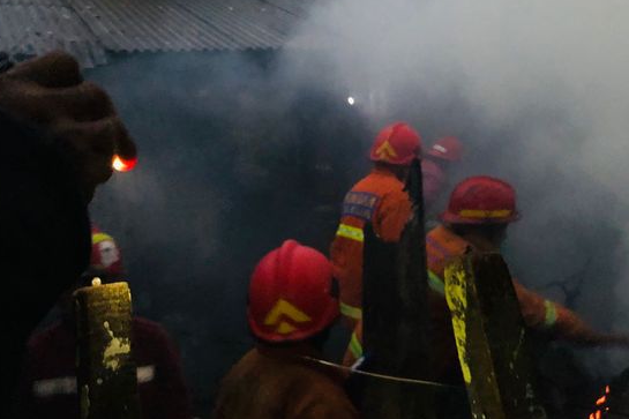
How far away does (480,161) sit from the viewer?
788 cm

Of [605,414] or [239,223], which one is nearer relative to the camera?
[605,414]

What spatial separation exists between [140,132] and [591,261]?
4904mm

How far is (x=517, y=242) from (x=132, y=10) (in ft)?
16.7

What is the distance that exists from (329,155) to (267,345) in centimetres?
581

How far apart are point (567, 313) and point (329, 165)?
15.7ft

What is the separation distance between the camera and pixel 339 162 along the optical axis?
27.7 ft

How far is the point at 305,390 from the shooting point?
99.4 inches

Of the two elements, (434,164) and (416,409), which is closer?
(416,409)

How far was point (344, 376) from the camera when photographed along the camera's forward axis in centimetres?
268

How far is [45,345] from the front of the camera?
3633mm

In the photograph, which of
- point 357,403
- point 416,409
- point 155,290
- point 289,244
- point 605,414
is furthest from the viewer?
point 155,290

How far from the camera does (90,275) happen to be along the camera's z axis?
3819 millimetres

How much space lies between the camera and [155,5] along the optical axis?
25.9ft

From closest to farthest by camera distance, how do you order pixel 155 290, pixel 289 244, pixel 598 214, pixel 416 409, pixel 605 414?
pixel 416 409
pixel 289 244
pixel 605 414
pixel 598 214
pixel 155 290

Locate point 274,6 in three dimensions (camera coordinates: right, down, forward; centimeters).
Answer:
(-53, -272, 859)

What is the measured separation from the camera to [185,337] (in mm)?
7385

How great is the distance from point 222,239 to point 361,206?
2.69 metres

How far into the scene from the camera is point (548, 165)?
6857 mm

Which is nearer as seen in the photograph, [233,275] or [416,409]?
[416,409]

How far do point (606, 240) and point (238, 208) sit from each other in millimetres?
4243

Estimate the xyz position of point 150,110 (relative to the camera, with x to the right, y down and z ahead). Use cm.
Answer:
(-177, -107, 702)

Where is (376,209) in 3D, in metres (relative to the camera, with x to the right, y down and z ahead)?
(0.54, 0.00, 5.46)
